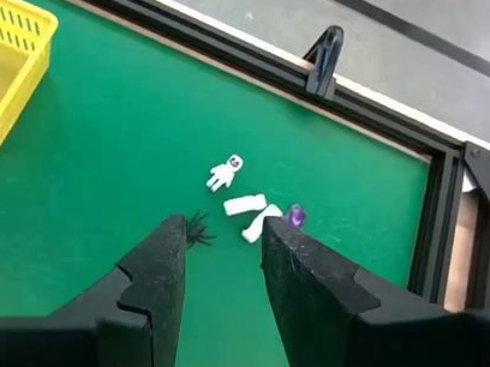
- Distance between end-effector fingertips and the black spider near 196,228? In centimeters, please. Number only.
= 20.1
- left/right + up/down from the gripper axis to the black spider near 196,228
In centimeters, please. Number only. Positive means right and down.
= [-1.1, 9.5]
